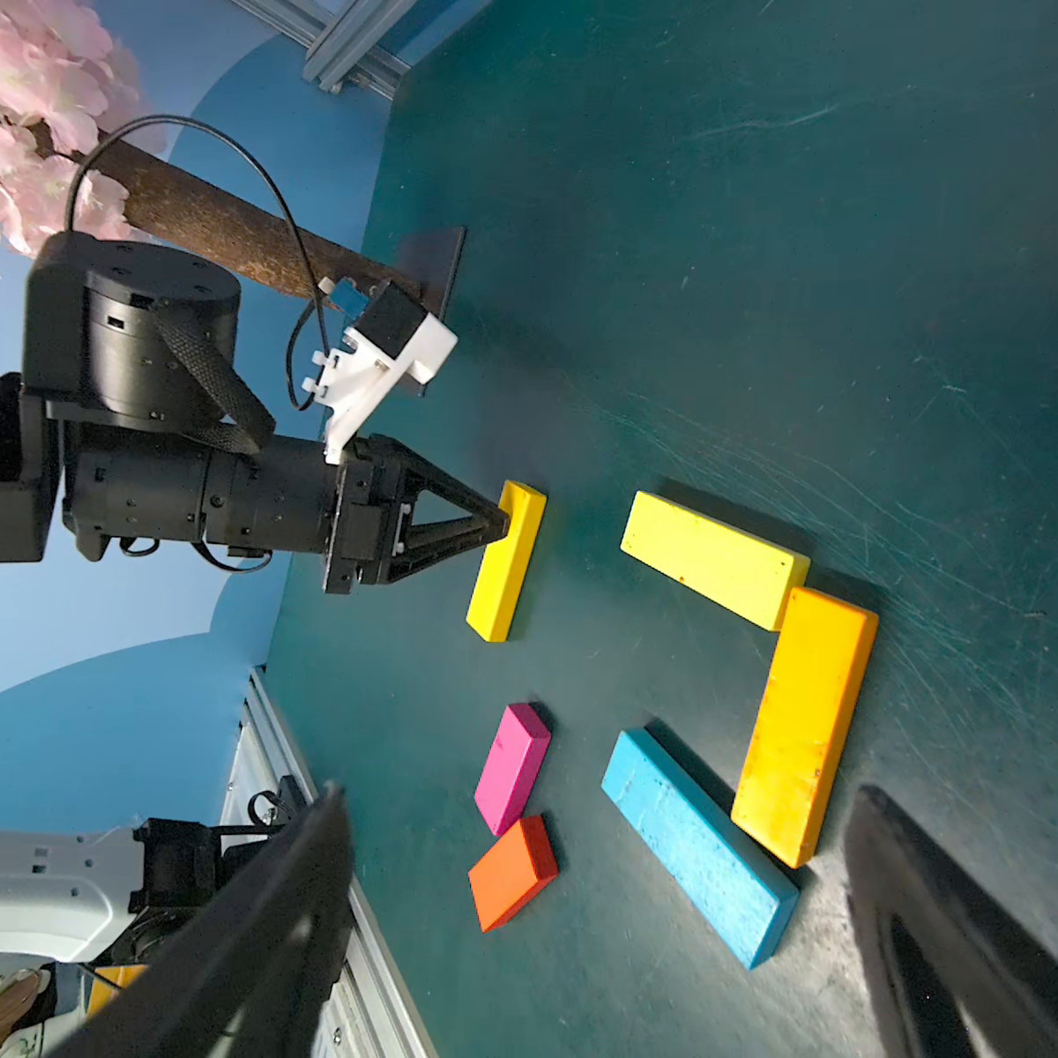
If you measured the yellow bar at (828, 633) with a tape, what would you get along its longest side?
8.9 cm
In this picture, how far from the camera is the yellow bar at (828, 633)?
21.1 cm
